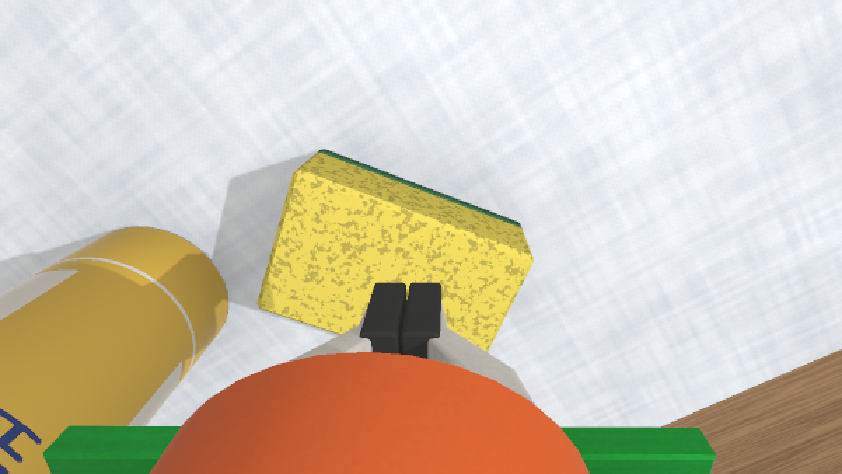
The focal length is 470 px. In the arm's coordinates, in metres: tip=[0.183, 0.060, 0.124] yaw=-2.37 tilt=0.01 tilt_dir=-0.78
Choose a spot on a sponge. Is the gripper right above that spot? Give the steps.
Sponge: pixel (388, 240)
Going straight down, the gripper lands at: (422, 230)
Gap right in the image: about -0.012 m
Gap up in the image: about -0.004 m
Image right, in the arm's axes = (cos(yaw), sin(yaw)) = (cos(-2.37), sin(-2.37)) = (-0.717, -0.697)
Image up, in the arm's axes = (-sin(yaw), cos(yaw)) = (0.697, -0.717)
Move = gap right * image right + gap up * image up = -0.012 * (-0.717, -0.697) + (-0.004) * (0.697, -0.717) = (0.006, 0.011) m
Goal = tip + move = (0.183, 0.060) + (0.006, 0.011) = (0.189, 0.071) m
Length of the move = sqrt(0.006^2 + 0.011^2) = 0.013 m
Lined up (within 0.02 m)? 0.013 < 0.02, so yes
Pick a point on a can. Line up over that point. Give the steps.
Can: pixel (93, 361)
Going straight down, the gripper lands at: (422, 230)
Gap right in the image: about -0.098 m
Gap up in the image: about -0.026 m
Image right, in the arm's axes = (cos(yaw), sin(yaw)) = (cos(-2.37), sin(-2.37)) = (-0.717, -0.697)
Image up, in the arm's axes = (-sin(yaw), cos(yaw)) = (0.697, -0.717)
Move = gap right * image right + gap up * image up = -0.098 * (-0.717, -0.697) + (-0.026) * (0.697, -0.717) = (0.052, 0.087) m
Goal = tip + move = (0.183, 0.060) + (0.052, 0.087) = (0.235, 0.147) m
Length of the move = sqrt(0.052^2 + 0.087^2) = 0.101 m
Lined up to begin with (within 0.02 m)? 0.101 >= 0.02, so no
